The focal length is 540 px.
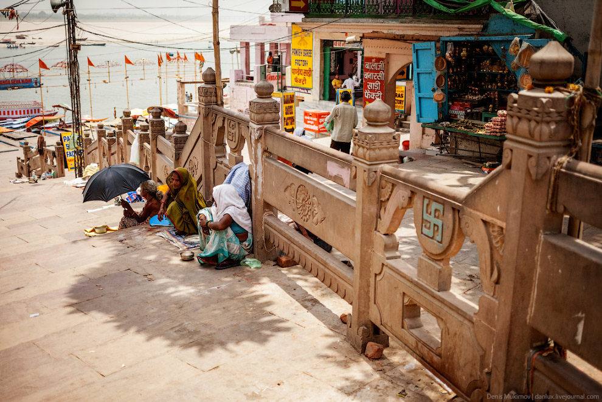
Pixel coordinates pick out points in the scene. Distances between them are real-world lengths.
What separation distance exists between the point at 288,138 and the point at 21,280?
13.6ft

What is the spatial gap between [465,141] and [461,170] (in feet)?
5.52

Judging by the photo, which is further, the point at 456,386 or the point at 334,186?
the point at 334,186

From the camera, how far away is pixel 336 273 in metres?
5.66

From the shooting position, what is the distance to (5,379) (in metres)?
4.90

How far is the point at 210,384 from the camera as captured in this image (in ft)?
15.1

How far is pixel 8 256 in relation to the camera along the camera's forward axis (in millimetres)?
8547

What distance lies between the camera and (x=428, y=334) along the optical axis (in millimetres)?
4379

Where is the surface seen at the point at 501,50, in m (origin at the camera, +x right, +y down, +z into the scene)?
(4.49, -3.37, 12.09)

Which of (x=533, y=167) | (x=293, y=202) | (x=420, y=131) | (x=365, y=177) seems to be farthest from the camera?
(x=420, y=131)

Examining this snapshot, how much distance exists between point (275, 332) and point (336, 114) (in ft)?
20.3

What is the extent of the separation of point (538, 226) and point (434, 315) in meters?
1.28

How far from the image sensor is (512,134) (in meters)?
3.21

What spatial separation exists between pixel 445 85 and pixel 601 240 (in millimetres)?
7161

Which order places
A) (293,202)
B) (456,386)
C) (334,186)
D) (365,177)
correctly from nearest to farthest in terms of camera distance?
1. (456,386)
2. (365,177)
3. (293,202)
4. (334,186)

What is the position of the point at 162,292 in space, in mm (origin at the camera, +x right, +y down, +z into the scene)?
(-1687, 1111, 6562)

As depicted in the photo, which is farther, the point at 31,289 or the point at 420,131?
the point at 420,131

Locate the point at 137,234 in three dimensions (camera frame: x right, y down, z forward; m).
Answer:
(-2.75, 0.56, 9.06)

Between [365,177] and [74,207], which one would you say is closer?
[365,177]

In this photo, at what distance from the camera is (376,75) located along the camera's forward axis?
17.2 metres

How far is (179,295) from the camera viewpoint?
6.46 meters

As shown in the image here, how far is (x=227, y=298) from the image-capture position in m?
6.36

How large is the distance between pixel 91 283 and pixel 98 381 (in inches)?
97.1
